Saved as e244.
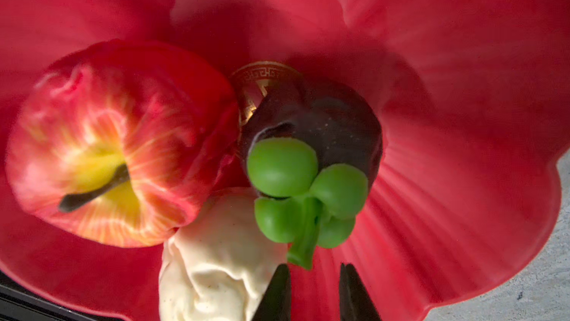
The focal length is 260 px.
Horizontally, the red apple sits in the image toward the left.
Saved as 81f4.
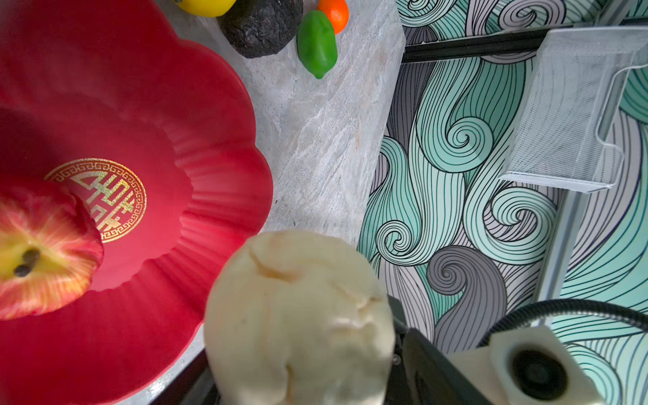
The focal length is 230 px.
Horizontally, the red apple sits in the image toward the left.
